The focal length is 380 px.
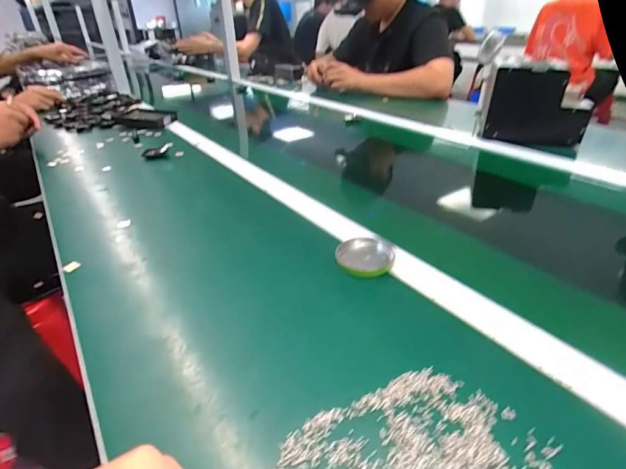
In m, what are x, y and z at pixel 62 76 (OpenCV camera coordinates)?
(-0.830, -0.525, 1.254)

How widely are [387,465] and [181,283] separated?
0.48 m

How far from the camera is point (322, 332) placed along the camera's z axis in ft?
1.88

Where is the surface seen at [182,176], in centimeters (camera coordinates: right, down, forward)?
(-24.0, -10.6, 69.7)

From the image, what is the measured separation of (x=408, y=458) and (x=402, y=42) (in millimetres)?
1350

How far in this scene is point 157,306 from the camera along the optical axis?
68.1cm

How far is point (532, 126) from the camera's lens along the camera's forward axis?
0.76 metres

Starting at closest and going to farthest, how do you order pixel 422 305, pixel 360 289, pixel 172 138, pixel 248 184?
pixel 422 305, pixel 360 289, pixel 248 184, pixel 172 138

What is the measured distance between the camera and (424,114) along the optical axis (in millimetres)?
1144

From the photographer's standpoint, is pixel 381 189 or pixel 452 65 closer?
pixel 452 65

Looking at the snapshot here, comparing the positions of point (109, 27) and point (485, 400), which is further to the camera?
point (109, 27)

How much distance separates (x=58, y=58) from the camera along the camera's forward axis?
51.15 inches

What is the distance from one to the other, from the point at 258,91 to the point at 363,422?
1357 millimetres

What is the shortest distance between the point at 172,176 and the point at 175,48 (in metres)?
1.50

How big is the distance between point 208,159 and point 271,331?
1.178 ft

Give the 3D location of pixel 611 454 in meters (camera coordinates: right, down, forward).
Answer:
(0.201, 0.148, 0.255)

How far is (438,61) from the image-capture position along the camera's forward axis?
46.29 inches

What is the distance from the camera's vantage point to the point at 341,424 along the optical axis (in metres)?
0.27

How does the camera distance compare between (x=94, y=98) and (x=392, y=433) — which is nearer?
(x=392, y=433)

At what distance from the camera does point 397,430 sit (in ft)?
0.86

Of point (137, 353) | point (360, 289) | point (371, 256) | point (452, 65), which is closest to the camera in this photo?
point (371, 256)

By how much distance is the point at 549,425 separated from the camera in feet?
0.91

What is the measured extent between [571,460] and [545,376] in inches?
2.27
